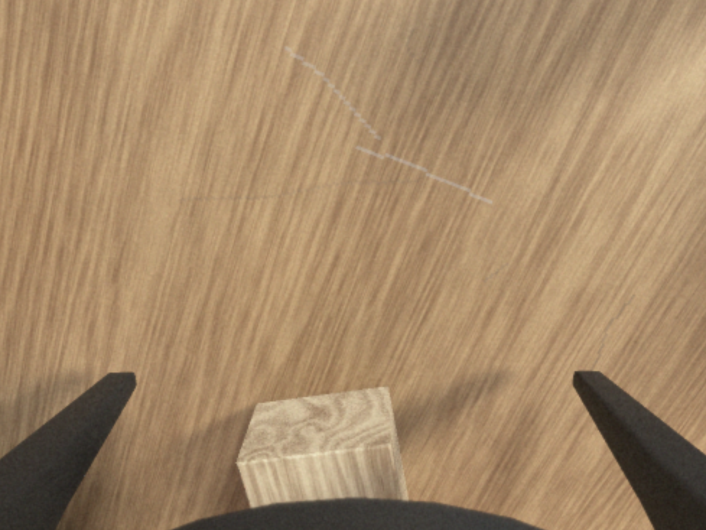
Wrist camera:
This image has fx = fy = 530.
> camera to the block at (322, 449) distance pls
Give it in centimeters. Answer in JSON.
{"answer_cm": 11.7}
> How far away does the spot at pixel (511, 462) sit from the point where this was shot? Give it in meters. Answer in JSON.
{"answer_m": 0.143}
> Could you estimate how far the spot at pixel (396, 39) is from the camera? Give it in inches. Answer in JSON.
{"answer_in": 4.2}
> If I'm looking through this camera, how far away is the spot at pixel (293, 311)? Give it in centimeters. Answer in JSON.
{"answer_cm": 12.9}
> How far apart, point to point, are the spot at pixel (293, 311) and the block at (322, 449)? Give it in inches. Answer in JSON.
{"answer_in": 1.3}
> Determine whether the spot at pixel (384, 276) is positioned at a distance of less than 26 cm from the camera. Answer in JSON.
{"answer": true}
